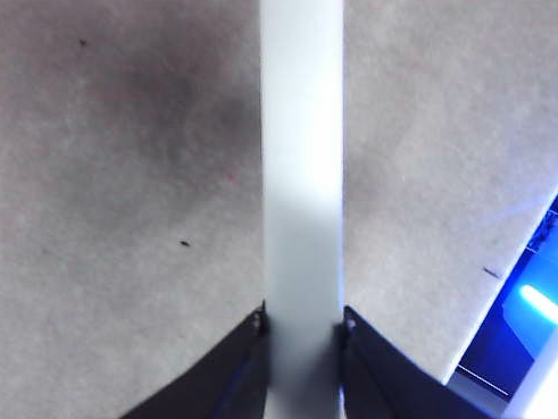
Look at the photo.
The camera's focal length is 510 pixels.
Work out how far the handle near <301, 175> is from the spot at <81, 336>. Tell me briefly.
Answer:
Roughly 22.4 centimetres in a straight line.
In this picture, how far from the camera is the spot at <111, 24>? Tell me briefly.
Answer:
Depth: 28.4 centimetres.
Depth of the handle near <301, 175> from the viewer? Tell me briefly.
Answer:
Around 10.9 centimetres.
I'd like the distance from the camera to the spot at <334, 237>. Tell me briefly.
Answer:
Roughly 11.1 centimetres.
How far is the spot at <111, 24> from the spot at <339, 31>? Answer in a sentence.
Answer:
They're about 21.4 centimetres apart.
